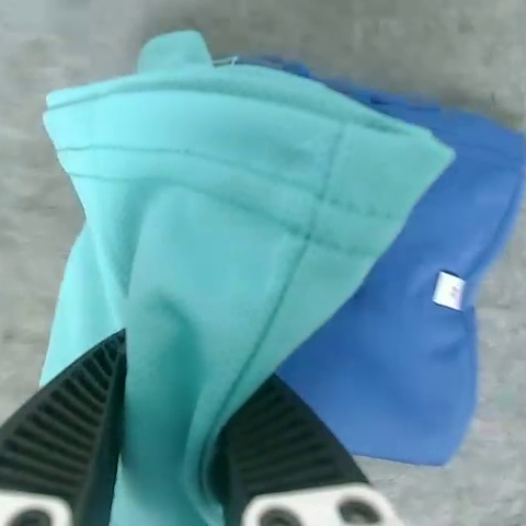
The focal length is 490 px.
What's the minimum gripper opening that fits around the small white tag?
Approximately 1.3 cm
